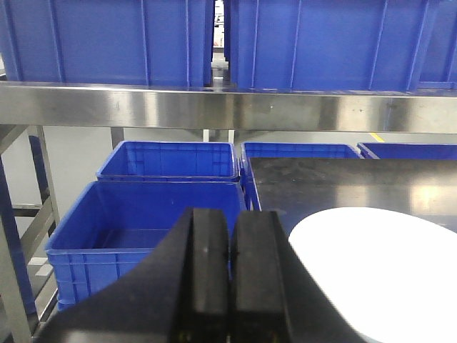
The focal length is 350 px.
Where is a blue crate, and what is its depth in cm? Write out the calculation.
Location: (290, 44)
Edges: (230, 45), (427, 45)
Size in the image = 427 - 230 = 197 px
Physical size ≈ 31.2 cm
Distance from the camera = focal length * physical size / size in the image = 350 * 31.2 / 197 = 55.4 cm
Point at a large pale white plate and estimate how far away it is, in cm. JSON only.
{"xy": [383, 264], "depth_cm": 32.1}
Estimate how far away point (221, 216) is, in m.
0.115
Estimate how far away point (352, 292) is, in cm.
28.1
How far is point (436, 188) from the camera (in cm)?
47.0
